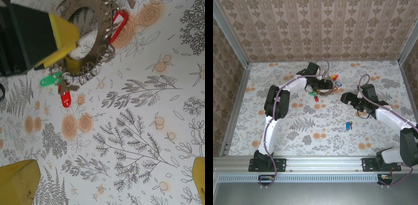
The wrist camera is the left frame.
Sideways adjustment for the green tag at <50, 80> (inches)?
4.5 to the left
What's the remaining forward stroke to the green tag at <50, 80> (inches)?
8.8
